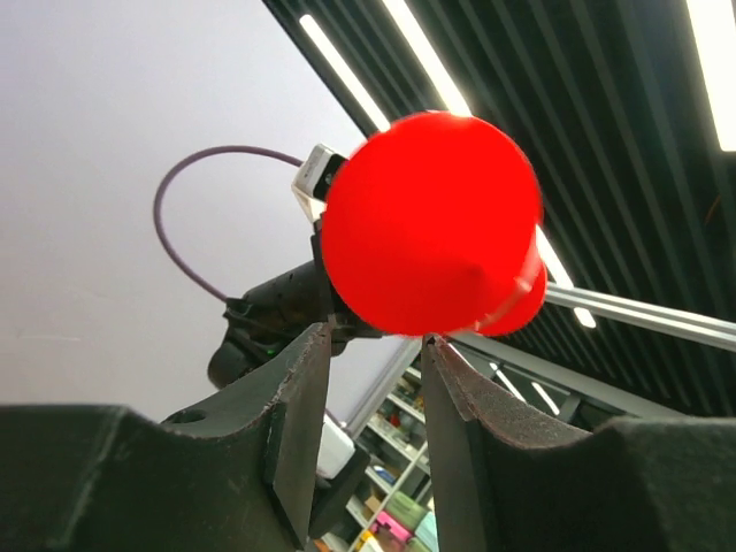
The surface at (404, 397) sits 502.7 cm from the camera.
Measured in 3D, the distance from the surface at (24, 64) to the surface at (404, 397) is 477.9 cm.
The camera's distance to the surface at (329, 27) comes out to 272.5 cm.
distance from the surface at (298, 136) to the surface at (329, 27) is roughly 230.0 cm
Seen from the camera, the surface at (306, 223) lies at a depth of 86.5 cm.
